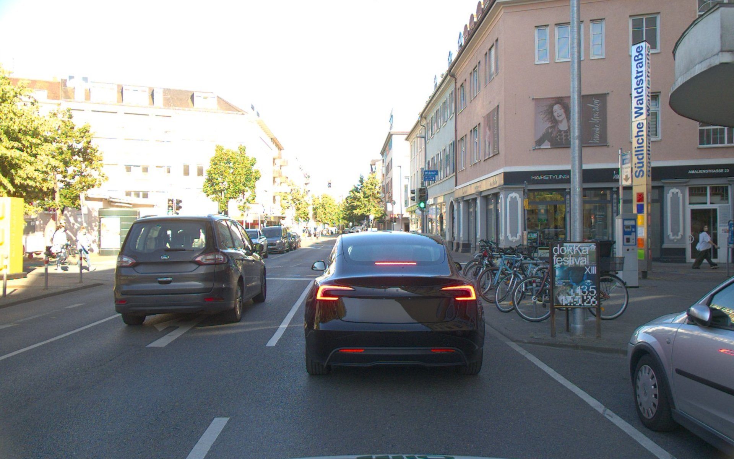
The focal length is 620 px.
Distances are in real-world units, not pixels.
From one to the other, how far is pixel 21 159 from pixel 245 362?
17901mm

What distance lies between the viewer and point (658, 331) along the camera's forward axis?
4.87 metres

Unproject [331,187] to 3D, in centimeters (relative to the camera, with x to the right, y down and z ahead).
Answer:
(-439, -376, 6466)

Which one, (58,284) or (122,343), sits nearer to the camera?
(122,343)

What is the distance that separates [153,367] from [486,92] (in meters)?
26.7

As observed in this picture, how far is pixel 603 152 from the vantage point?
26123 millimetres

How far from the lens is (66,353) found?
787 centimetres

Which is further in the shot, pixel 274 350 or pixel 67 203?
pixel 67 203

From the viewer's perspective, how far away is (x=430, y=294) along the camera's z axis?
5694mm

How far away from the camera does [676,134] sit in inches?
993

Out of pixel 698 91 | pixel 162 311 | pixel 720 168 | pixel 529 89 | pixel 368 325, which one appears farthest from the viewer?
pixel 529 89

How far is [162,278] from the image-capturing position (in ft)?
29.3

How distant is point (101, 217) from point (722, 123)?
1289 inches

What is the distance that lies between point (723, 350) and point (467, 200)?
3367 cm

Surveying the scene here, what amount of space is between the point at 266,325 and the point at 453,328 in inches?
188

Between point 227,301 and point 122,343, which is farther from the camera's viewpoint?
point 227,301

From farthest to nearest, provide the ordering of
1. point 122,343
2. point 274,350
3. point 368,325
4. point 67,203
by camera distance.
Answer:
point 67,203, point 122,343, point 274,350, point 368,325

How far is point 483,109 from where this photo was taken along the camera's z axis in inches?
1242

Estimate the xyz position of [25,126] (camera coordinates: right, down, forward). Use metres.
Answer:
(-11.61, -3.16, 20.62)

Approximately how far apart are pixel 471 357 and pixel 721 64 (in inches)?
240

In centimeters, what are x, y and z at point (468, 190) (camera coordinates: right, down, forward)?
(549, -194, 3528)

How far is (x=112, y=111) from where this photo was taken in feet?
254

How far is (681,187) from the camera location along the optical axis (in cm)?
2515
